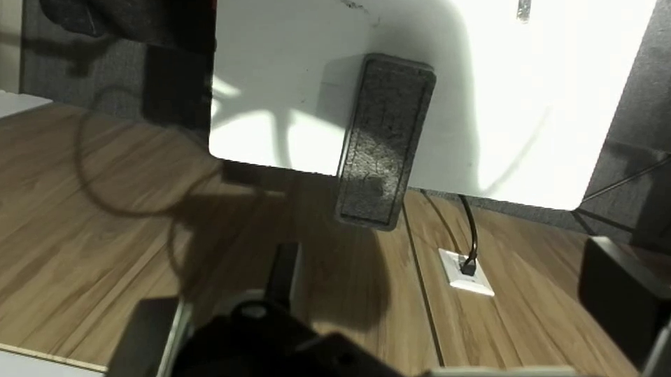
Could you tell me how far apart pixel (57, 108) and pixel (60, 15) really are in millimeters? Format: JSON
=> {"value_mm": 1005}
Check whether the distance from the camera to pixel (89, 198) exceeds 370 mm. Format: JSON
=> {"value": true}
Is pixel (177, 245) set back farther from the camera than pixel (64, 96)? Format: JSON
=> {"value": false}
